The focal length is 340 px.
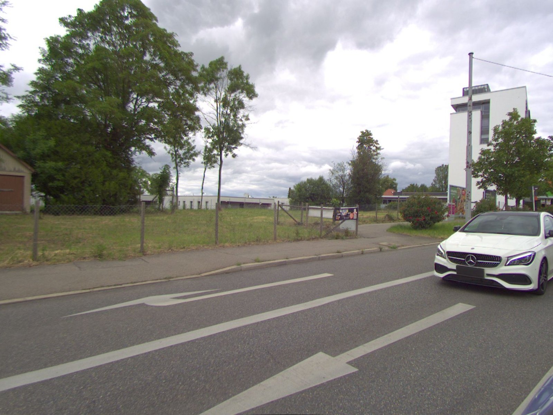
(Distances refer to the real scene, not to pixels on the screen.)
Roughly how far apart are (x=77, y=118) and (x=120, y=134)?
340 centimetres

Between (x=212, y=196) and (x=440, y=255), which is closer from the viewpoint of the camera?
(x=440, y=255)

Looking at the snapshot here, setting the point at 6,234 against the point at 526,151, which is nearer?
the point at 6,234

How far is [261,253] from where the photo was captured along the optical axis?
9476 millimetres

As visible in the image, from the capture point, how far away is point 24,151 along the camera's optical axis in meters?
19.9

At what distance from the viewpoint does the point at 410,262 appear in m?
8.93

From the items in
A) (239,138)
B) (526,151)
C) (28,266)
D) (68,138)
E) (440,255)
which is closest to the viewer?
(440,255)

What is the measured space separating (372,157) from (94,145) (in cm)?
4602

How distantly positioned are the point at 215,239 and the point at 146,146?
1600 cm

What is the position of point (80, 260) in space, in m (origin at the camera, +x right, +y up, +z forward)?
(-4.54, -1.18, 8.13)

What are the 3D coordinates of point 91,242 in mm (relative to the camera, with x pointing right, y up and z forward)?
(-5471, -1008, 10403)

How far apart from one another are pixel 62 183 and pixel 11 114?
13.9 feet

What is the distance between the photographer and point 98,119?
24.8 meters

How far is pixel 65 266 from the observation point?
750cm

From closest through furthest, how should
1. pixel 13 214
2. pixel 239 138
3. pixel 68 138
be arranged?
pixel 13 214 < pixel 68 138 < pixel 239 138

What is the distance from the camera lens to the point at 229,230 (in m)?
14.9

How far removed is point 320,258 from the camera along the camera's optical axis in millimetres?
9436

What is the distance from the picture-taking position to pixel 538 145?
77.5ft

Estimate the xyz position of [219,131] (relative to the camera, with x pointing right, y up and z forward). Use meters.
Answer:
(-5.32, 6.94, 32.61)

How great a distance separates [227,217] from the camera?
71.1ft

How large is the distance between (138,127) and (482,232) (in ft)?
77.3

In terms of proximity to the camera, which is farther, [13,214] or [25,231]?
[13,214]

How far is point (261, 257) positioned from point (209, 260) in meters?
1.28
